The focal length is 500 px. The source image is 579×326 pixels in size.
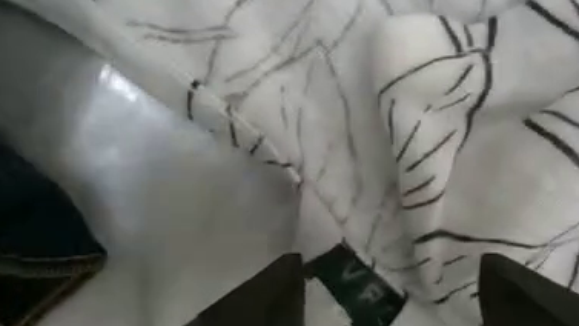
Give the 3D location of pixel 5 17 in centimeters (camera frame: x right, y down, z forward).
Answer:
(-5.7, -2.9, 10.9)

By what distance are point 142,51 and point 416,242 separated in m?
0.072

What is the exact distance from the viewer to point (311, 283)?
0.116 m

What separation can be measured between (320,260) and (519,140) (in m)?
0.054

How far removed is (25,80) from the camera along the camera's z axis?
0.363ft

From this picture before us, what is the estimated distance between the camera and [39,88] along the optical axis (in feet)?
0.364

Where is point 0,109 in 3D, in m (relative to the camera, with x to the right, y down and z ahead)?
(-0.060, -0.011, 0.111)

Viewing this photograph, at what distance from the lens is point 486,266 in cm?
9.6

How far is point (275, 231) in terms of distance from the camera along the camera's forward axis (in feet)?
0.381

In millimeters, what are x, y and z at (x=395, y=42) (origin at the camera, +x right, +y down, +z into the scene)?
(24, -27, 112)

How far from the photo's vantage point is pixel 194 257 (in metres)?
0.116

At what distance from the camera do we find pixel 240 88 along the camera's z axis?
0.111 metres

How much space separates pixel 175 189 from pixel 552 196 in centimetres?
8.5

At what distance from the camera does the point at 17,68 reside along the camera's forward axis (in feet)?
0.362

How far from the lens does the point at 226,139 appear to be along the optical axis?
4.44 inches

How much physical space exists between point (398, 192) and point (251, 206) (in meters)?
0.034

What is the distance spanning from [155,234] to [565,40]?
106 mm
